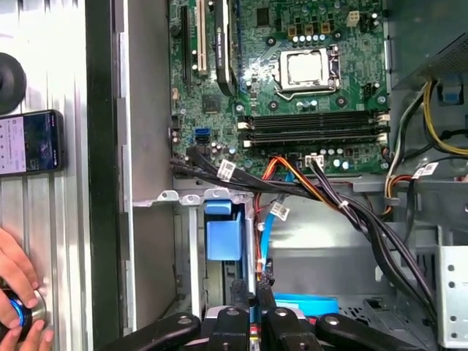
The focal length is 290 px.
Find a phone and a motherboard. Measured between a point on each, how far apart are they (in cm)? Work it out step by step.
Phone: at (31, 137), depth ≈ 37.2 cm
Motherboard: at (275, 77), depth ≈ 33.1 cm
Difference in the image plane ≈ 31.6 cm
Depth difference = 37.2 − 33.1 = 4.1 cm
Distance = √(difference in the image plane² + depth difference²) = √(31.6² + 4.1²) = 31.9 cm
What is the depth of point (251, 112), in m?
0.33
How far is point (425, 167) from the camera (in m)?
0.25
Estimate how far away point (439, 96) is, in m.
0.32
